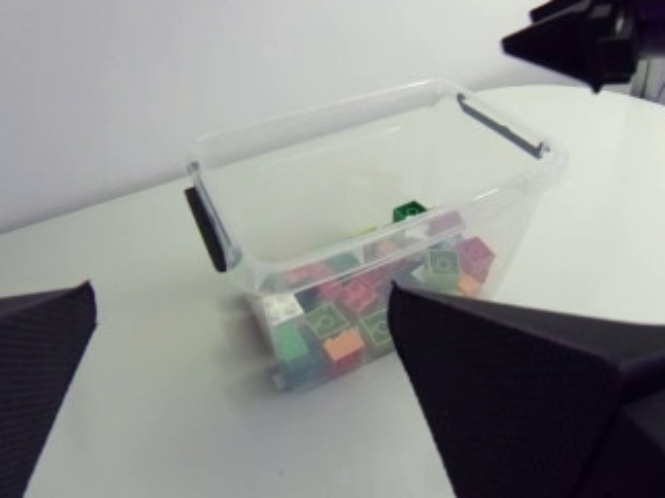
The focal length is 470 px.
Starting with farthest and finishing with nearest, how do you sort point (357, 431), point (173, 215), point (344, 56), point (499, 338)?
1. point (344, 56)
2. point (173, 215)
3. point (357, 431)
4. point (499, 338)

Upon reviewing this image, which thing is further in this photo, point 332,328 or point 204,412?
point 204,412

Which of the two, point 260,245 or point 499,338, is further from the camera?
point 260,245

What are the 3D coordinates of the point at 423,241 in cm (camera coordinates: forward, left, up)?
(30.0, -5.9, 0.4)

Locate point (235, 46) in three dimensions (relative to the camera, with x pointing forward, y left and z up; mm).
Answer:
(590, 128, 279)

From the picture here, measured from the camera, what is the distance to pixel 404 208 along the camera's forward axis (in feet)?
1.70

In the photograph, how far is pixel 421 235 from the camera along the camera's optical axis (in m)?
0.30

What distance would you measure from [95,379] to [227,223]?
0.23 metres

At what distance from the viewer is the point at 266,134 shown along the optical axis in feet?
1.32

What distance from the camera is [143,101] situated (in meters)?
0.57

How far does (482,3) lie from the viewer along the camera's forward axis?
766 mm

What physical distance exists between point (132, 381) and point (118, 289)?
0.13 metres

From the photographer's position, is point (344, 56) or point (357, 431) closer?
point (357, 431)

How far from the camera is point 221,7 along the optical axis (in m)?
0.55

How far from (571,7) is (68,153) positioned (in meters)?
0.62

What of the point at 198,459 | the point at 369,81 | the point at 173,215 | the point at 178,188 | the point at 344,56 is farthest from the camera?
the point at 369,81

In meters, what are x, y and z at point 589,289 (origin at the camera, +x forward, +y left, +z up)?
(0.473, -0.294, -0.055)

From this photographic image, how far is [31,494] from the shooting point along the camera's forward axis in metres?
0.30

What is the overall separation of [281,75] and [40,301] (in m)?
0.64

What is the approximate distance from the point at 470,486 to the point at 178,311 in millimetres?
430

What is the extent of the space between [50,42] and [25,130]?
12.7 centimetres

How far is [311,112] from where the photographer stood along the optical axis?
41.2 cm

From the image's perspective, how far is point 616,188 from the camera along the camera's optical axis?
609 mm
